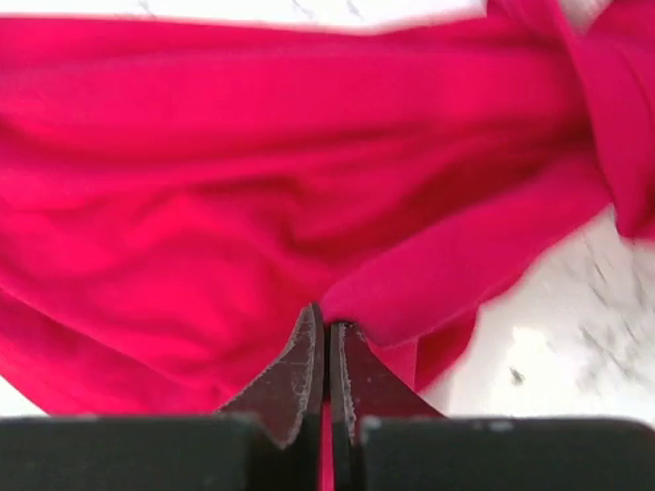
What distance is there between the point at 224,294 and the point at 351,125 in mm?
96

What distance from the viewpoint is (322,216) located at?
0.235 meters

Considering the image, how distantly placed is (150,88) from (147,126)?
0.017 metres

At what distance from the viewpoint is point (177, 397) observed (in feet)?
0.798

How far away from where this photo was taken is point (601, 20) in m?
0.204

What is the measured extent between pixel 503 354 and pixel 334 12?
0.176m

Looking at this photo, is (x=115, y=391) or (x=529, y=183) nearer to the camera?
(x=529, y=183)

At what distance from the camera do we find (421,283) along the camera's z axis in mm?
175

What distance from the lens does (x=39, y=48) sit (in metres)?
0.267

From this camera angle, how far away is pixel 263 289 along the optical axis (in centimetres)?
23.9

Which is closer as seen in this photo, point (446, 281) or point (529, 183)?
point (446, 281)

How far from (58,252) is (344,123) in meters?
0.155

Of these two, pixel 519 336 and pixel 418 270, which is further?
pixel 519 336

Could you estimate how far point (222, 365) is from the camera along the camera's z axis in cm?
24.0

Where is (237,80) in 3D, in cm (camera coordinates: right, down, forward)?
(-4.0, -7.3, 22.8)

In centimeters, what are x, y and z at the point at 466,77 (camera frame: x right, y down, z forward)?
(5.7, -6.9, 21.1)

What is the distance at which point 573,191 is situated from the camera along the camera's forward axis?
0.202 m
